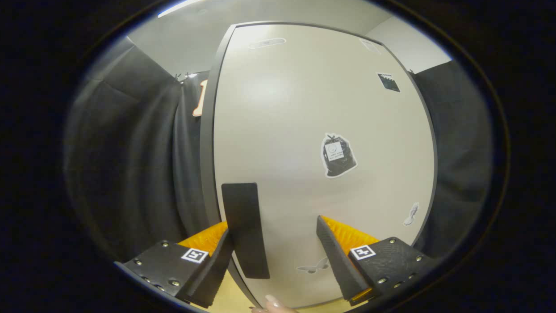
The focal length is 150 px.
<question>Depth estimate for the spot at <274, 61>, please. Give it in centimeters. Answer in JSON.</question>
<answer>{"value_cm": 15.0}</answer>
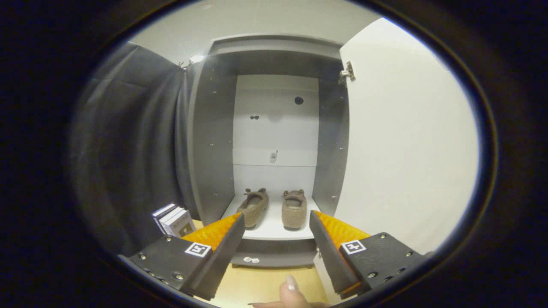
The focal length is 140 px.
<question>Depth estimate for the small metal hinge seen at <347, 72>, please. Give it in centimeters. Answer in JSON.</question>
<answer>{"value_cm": 22.5}</answer>
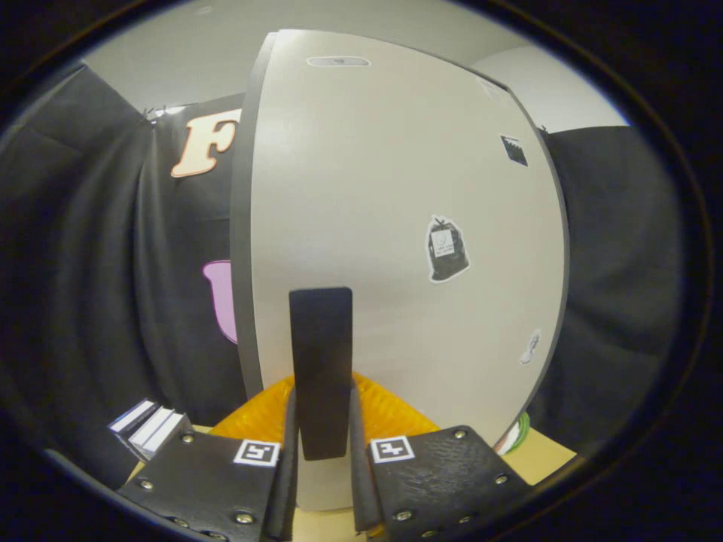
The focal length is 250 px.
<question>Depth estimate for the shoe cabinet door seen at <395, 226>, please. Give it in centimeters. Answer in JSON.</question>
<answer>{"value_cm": 15.9}</answer>
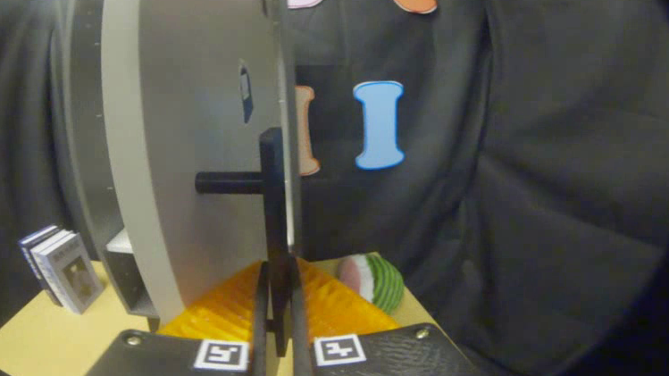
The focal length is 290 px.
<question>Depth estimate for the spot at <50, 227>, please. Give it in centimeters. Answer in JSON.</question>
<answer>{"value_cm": 50.1}</answer>
